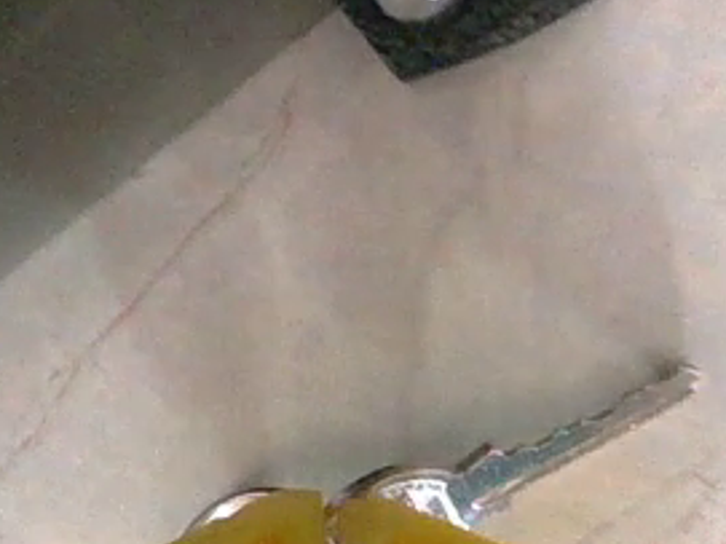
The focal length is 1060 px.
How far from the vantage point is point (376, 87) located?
9.9 centimetres

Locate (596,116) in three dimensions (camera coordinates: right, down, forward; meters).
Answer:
(0.022, -0.015, 0.098)

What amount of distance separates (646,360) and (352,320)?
0.028 m

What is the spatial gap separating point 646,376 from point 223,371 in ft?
0.135

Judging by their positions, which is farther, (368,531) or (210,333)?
(210,333)

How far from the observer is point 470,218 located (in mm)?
101

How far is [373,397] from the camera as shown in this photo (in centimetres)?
10.5

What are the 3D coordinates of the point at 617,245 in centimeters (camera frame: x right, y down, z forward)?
(2.4, -0.3, 10.1)

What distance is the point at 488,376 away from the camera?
0.104 m

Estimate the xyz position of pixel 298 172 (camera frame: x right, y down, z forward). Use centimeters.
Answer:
(-0.6, -1.0, 10.2)

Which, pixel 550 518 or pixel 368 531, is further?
pixel 550 518

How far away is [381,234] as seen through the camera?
0.335 feet

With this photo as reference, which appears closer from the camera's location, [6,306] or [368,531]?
[368,531]

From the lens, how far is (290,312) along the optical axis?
0.104m

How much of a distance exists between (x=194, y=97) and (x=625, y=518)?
5.8 cm

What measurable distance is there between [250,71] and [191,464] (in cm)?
4.0

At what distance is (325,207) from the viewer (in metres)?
0.102

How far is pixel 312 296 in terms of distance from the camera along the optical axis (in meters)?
0.104

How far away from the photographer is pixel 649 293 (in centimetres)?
10.1

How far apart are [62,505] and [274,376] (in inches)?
1.04
